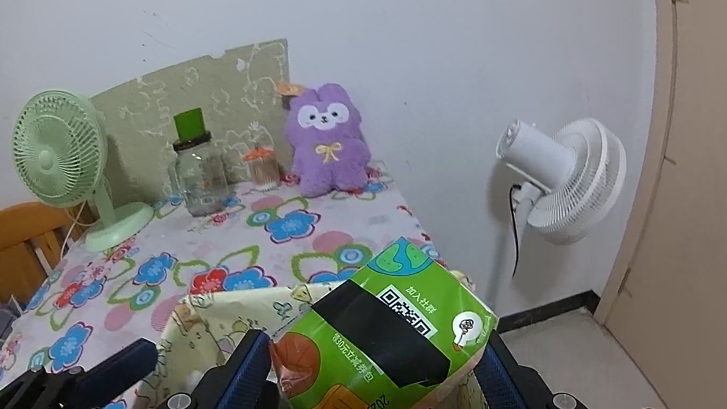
Question: Suppose the image is cut down the middle and the two halves trade places. Would the white floor fan then sit in the right-hand half?
Answer: no

Question: If you cut the photo vertically between the white floor fan and the green lid, would the green lid be on the left-hand piece?
Answer: yes

Question: In a horizontally mirrored copy of this shot, the green lid sits on which side of the purple plush bunny, right or left?
Answer: right

Question: Suppose you skip the purple plush bunny except when it is farther from the camera than the green tissue pack. Do you skip the purple plush bunny?
Answer: no

Question: If you crop this photo a little at a time from the top edge, which of the purple plush bunny or the green tissue pack gets cut off first?
Answer: the purple plush bunny

